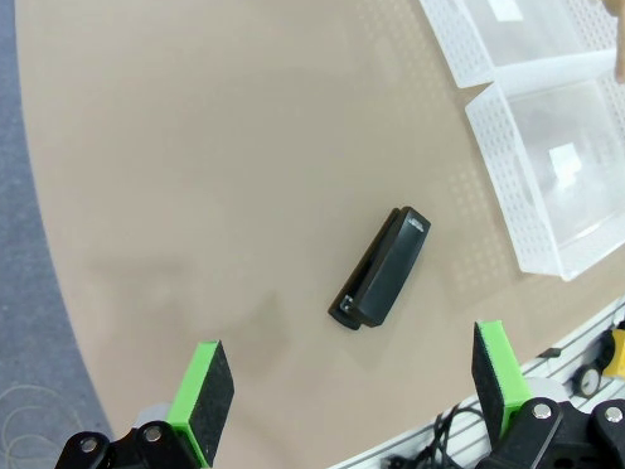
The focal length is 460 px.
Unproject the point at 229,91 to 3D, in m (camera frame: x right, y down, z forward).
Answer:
(-0.077, -0.132, 0.406)

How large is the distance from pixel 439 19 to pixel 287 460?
47.8cm

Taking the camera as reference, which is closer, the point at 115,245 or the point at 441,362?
the point at 115,245

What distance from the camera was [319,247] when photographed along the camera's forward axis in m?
0.414

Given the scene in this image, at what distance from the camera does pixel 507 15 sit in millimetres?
508

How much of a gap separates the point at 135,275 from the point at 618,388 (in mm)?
810

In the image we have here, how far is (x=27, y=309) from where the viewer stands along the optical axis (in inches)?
42.55

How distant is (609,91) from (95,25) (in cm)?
65.4

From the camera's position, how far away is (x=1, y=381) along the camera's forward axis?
3.398 ft

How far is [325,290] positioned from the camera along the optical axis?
0.411 metres

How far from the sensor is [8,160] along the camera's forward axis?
3.637 feet

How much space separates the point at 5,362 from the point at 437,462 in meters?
1.140

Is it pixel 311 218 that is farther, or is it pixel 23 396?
pixel 23 396

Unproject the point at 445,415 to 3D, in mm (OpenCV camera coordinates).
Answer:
(176, 241, 558)

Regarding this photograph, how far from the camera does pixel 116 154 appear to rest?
14.68 inches

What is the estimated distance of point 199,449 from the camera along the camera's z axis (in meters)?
0.104

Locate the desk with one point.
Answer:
(214, 134)
